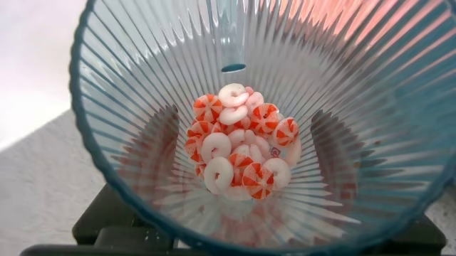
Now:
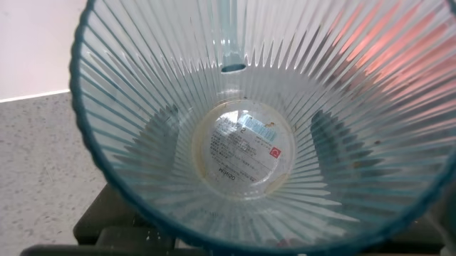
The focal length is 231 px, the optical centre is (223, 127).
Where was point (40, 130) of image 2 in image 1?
[37, 162]
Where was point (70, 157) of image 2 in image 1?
[64, 178]
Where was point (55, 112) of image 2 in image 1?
[44, 143]
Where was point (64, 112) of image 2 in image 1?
[50, 141]
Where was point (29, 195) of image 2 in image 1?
[44, 218]
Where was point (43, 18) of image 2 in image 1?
out of view
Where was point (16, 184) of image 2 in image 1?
[33, 211]
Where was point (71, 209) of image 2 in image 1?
[75, 221]
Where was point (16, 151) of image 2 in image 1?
[26, 185]
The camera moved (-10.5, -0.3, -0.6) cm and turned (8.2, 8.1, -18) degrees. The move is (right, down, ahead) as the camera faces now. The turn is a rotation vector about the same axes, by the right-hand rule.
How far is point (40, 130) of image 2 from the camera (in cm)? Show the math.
Same point in image 1: (37, 162)
Lens distortion: small
Without the rotation = (37, 162) rotated by (-8.2, -8.1, 18) degrees = (-35, 128)
Parallax in x = -35 − 40 = -75 px
Pixels from centre = -35 − 223 = -258 px
Depth = (focal length × move right − pixels from centre × move ahead) ÷ parallax = (231 × (-10.5) − (-258) × (-0.6)) ÷ (-75) = (-2425.5 − 154.8) ÷ (-75) = -2580.3 ÷ (-75) = 34.4 cm
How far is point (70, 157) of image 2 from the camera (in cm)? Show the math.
Same point in image 1: (64, 178)
Lens distortion: small
Without the rotation = (64, 178) rotated by (-8.2, -8.1, 18) degrees = (-10, 156)
Parallax in x = -10 − 70 = -80 px
Pixels from centre = -10 − 223 = -233 px
Depth = (focal length × move right − pixels from centre × move ahead) ÷ parallax = (231 × (-10.5) − (-233) × (-0.6)) ÷ (-80) = (-2425.5 − 139.8) ÷ (-80) = -2565.3 ÷ (-80) = 32.1 cm
